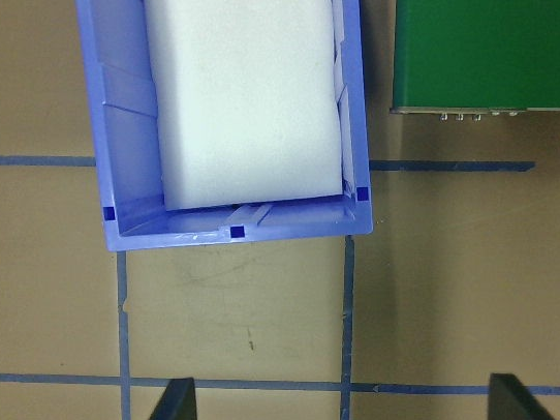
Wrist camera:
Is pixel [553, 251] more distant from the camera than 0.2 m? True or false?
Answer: True
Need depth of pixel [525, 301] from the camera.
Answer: 48.6 cm
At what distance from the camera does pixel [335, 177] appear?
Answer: 45.1 cm
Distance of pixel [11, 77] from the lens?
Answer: 50.4 cm
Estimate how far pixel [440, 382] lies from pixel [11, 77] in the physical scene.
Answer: 55.1 cm
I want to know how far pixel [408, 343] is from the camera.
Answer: 50.2 cm
